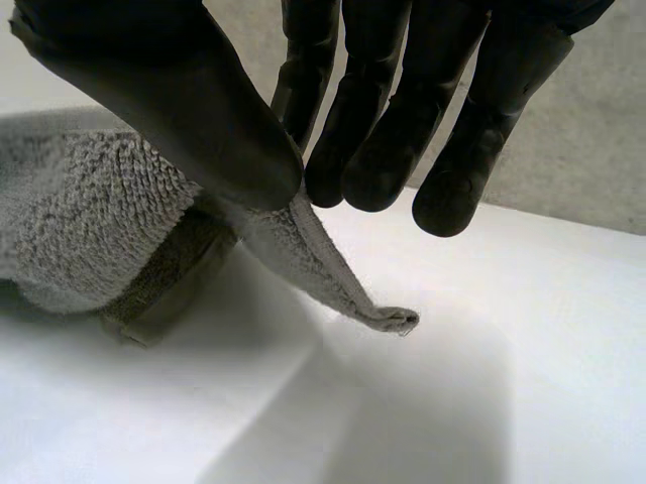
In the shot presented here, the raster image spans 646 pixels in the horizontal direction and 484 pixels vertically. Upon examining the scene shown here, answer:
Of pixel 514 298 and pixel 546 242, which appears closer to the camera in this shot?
pixel 514 298

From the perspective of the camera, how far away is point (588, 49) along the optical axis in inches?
20.09

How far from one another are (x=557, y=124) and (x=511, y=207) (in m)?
0.130

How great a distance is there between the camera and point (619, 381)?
8.50 inches

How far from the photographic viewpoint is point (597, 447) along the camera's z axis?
175 mm

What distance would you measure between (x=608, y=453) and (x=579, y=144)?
0.492 meters

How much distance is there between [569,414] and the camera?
19.1 centimetres

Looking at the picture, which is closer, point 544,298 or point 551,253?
point 544,298

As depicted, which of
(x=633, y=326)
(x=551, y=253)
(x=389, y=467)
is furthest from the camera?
(x=551, y=253)

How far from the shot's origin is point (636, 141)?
51.6cm

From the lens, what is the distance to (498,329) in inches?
10.21

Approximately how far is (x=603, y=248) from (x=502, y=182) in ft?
0.577

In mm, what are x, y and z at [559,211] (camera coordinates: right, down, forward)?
(351, -40, 576)

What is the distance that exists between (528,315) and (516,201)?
1.208ft

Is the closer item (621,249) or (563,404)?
(563,404)

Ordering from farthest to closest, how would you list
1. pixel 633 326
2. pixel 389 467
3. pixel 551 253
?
pixel 551 253, pixel 633 326, pixel 389 467

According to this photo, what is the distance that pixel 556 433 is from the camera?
0.593 feet

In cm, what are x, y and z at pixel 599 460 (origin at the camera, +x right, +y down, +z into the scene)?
(12.0, 9.5, 16.9)

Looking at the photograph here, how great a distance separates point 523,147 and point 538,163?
0.032 meters

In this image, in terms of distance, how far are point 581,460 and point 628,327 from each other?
0.151 metres

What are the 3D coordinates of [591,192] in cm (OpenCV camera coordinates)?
(38.3, -6.5, 55.3)

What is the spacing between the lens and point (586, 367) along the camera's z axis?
22.7cm

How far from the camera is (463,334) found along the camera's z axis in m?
0.251
